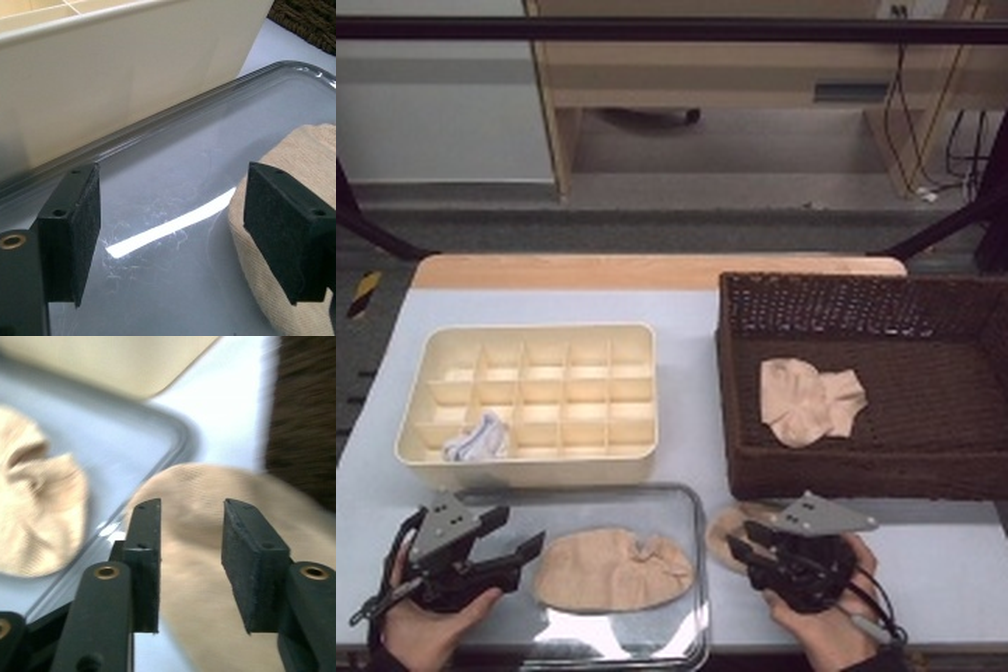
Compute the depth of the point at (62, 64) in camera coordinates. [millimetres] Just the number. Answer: 112
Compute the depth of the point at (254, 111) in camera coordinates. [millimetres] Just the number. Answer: 206
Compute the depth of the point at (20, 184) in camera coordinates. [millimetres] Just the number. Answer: 139
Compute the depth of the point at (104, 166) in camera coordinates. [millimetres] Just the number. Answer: 159
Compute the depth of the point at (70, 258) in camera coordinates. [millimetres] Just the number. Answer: 68
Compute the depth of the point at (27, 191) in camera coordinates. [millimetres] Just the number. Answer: 141
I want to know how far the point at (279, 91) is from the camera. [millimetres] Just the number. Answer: 224
